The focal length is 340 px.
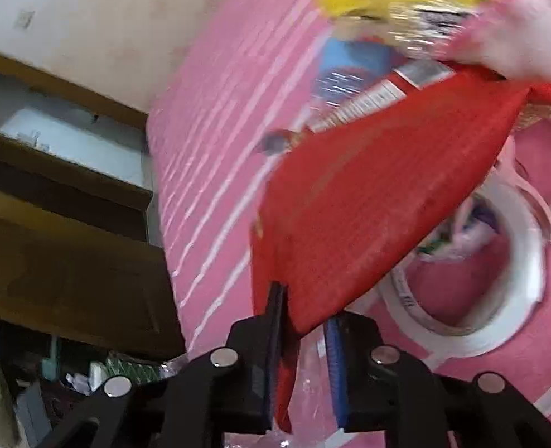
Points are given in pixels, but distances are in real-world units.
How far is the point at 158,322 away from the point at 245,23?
4.001ft

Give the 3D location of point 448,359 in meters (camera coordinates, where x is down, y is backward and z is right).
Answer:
(0.076, -0.162, 0.094)

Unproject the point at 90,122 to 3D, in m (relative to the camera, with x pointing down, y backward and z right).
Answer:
(-1.101, -3.338, -2.093)

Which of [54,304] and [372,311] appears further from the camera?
[54,304]

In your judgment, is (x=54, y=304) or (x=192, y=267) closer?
(x=192, y=267)

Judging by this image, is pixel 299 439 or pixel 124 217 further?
pixel 124 217

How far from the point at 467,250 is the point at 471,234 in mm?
12

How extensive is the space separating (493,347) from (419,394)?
4.20 inches

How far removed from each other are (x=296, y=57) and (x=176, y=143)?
420mm

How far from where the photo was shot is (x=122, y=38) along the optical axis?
1225mm

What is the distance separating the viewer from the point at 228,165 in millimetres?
455

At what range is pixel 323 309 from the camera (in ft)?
0.338

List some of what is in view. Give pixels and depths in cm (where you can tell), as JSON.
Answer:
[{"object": "red envelope", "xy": [357, 208]}, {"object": "tape roll", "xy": [497, 297], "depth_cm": 14.7}]

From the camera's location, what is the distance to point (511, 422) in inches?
2.03

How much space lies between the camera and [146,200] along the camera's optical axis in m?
2.783

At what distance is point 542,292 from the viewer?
0.131 metres

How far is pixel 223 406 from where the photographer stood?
0.230ft

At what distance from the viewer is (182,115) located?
0.781 meters
